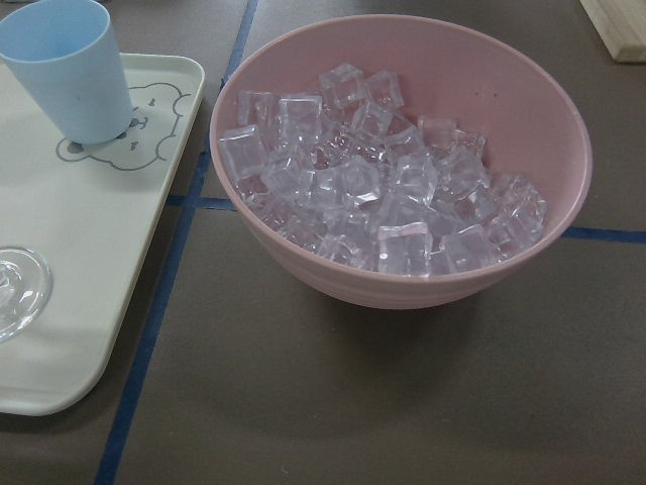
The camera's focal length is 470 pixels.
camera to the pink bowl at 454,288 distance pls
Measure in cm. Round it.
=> Roughly 21 centimeters
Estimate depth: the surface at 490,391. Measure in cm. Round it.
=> Roughly 27 centimeters
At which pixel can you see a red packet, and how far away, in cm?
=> Not visible
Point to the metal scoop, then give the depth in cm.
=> No metal scoop in this image
